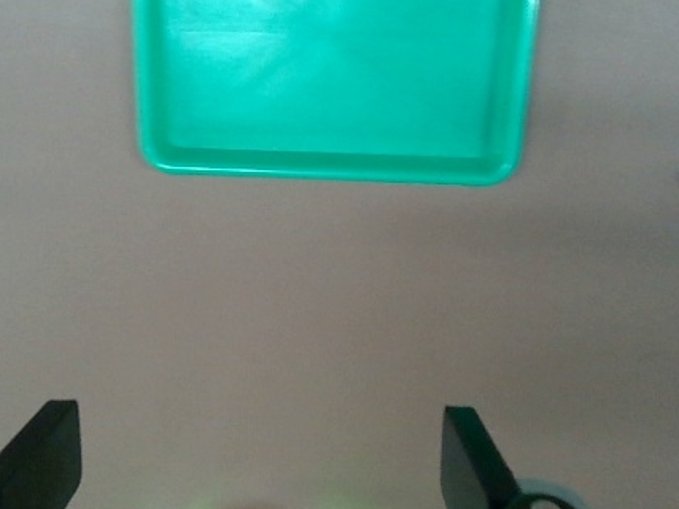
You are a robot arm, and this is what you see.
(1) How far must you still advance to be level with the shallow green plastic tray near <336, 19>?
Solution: 39.0 centimetres
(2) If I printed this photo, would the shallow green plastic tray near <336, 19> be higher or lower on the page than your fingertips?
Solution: higher
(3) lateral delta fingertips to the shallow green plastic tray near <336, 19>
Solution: 4.0 centimetres right
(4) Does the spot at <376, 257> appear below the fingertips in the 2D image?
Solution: no
